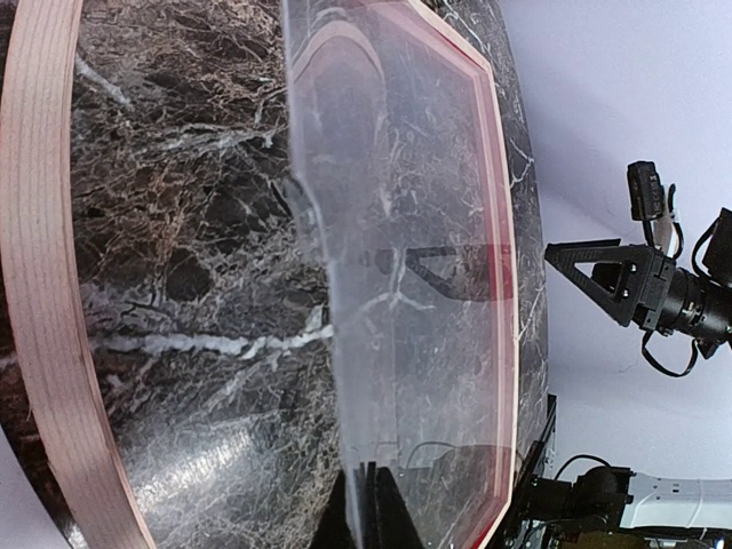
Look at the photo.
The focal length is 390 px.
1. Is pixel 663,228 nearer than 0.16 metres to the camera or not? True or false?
False.
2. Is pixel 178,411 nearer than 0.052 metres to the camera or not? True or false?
False.
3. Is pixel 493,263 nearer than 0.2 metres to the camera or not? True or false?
False.
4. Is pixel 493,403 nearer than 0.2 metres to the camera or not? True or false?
False.
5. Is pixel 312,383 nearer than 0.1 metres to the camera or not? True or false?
False.
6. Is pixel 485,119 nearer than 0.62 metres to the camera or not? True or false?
True.
